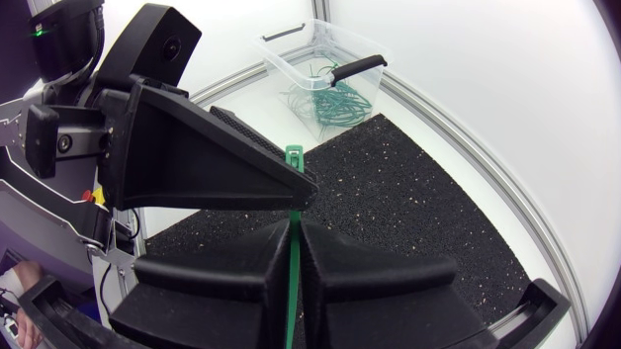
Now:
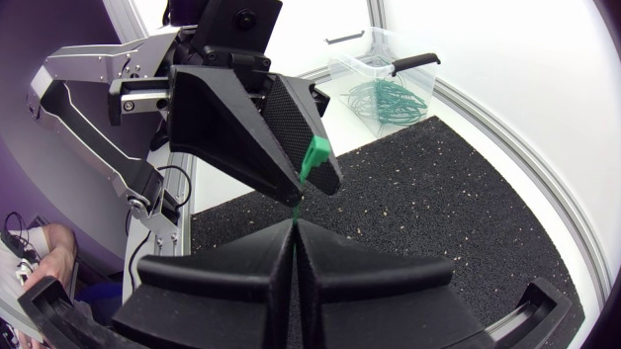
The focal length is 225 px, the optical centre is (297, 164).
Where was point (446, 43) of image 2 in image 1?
[395, 36]
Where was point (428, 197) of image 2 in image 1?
[373, 207]
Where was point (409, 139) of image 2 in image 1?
[353, 143]
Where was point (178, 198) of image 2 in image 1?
[130, 228]
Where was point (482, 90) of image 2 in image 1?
[432, 85]
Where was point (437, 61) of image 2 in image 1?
[383, 64]
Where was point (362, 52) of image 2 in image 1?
[304, 43]
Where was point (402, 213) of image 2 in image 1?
[347, 226]
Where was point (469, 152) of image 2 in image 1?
[416, 154]
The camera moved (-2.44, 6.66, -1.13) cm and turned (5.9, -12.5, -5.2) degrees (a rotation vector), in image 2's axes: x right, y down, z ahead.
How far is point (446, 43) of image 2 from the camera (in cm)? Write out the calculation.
Match in image 1: (395, 36)
Lens distortion: too large to triangulate
Depth ≈ 41.7 cm
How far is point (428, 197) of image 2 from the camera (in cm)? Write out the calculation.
Match in image 1: (373, 207)
Lens distortion: too large to triangulate
Depth ≈ 32.1 cm
